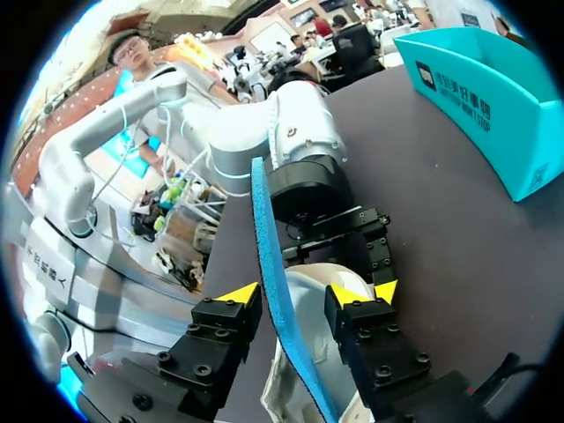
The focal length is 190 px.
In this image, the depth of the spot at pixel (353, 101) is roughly 42.8 centimetres.
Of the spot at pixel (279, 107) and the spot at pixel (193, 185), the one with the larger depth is the spot at pixel (193, 185).
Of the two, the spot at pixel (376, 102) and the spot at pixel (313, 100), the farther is the spot at pixel (376, 102).
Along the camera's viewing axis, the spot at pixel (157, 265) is 186.1 centimetres out.
